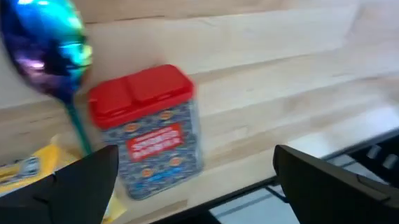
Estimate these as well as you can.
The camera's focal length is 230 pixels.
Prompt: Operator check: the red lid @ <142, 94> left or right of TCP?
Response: Left.

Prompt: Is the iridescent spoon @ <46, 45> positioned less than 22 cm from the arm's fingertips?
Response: Yes.

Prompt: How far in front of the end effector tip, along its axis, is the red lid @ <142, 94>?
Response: 3 cm.

